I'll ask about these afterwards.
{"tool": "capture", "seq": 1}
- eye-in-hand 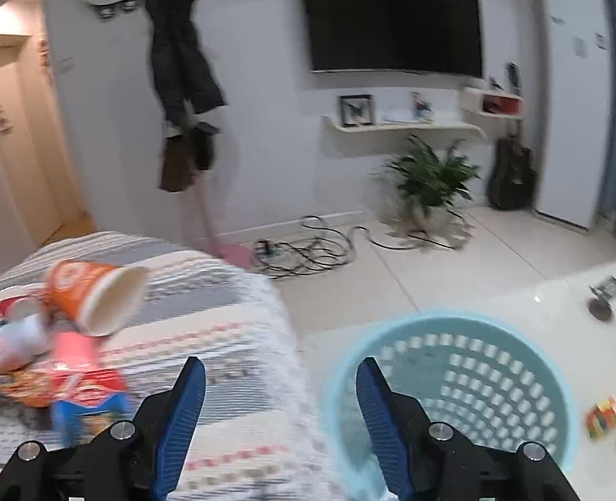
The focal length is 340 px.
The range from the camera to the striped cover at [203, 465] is 0.18 m.
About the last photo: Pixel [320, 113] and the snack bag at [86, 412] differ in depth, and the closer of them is the snack bag at [86, 412].
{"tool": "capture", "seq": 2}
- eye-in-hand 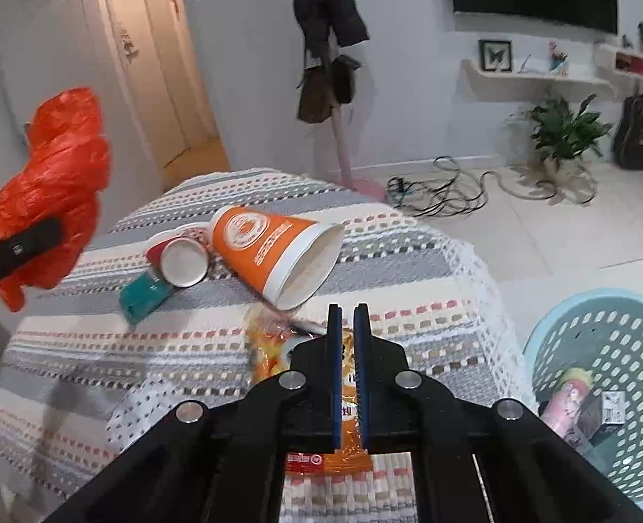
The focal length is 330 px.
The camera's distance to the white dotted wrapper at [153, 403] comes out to 0.23 m.
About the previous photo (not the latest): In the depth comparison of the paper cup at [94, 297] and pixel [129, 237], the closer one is the paper cup at [94, 297].
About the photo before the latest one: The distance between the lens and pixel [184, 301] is 0.32 m.
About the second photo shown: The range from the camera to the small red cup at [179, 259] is 0.31 m.
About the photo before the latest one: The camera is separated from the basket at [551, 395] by 0.27 m.
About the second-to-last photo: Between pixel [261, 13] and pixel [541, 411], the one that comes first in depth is pixel [541, 411].
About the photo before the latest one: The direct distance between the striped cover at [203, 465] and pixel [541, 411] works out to 0.36 m.
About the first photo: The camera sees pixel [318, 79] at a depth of 1.63 m.
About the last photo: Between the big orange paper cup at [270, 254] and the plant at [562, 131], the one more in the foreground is the big orange paper cup.
